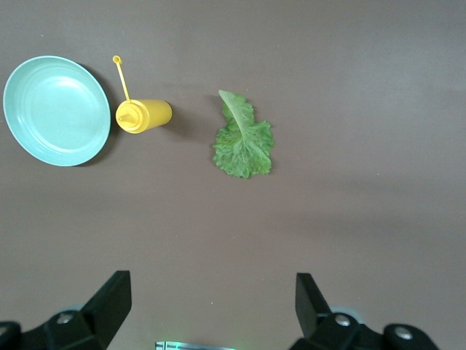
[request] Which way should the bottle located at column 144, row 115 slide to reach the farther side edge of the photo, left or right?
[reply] right
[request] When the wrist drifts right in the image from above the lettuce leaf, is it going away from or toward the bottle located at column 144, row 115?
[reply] away from
